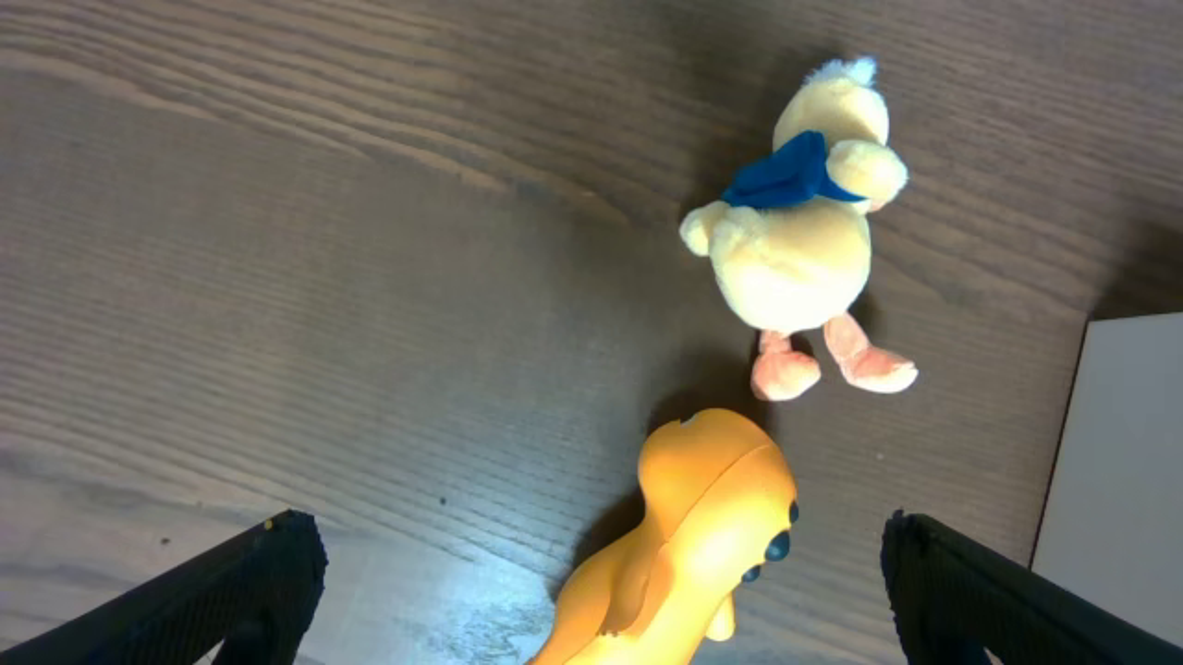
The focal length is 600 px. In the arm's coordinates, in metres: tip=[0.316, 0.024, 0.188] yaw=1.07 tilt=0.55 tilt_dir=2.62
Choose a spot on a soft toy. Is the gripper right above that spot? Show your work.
Soft toy: at (782, 237)
Spot straight below the gripper: (587, 441)
Error right in the picture ≈ 0.077 m
Error up in the picture ≈ 0.086 m
Picture right, in the arm's axes = (cos(yaw), sin(yaw)) = (cos(1.07), sin(1.07)) = (0.480, 0.877)
Picture up, in the arm's axes = (-sin(yaw), cos(yaw)) = (-0.877, 0.480)
Move = error right × picture right + error up × picture up = 0.077 × (0.480, 0.877) + 0.086 × (-0.877, 0.480) = (-0.038, 0.109) m
Target = tip + move = (0.316, 0.024) + (-0.038, 0.109) = (0.278, 0.133) m
Distance to move = √((-0.038)² + 0.109²) = 0.115 m
Lined up (within 0.02 m)? 0.115 ≥ 0.02, so no
